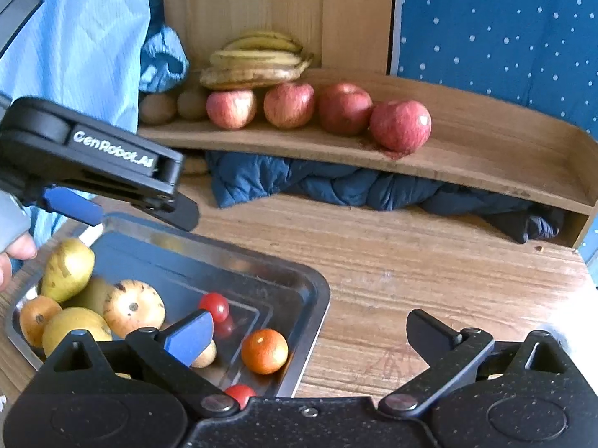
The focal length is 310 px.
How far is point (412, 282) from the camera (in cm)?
28.0
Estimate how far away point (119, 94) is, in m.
0.341
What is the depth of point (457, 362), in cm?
7.0
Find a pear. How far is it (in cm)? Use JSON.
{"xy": [68, 269], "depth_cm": 22.7}
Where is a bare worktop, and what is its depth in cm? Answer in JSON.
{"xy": [432, 267], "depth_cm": 29.3}
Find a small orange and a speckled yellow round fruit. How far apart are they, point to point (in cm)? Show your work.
Small orange: at (264, 351), depth ≈ 20.2 cm
Speckled yellow round fruit: at (135, 313), depth ≈ 20.5 cm
Gap in the image plane ≈ 10.3 cm
Depth gap = 20.5 - 20.2 = 0.3 cm
Total distance = sqrt(gap in the image plane^2 + depth gap^2) = sqrt(10.3^2 + 0.3^2) = 10.3 cm
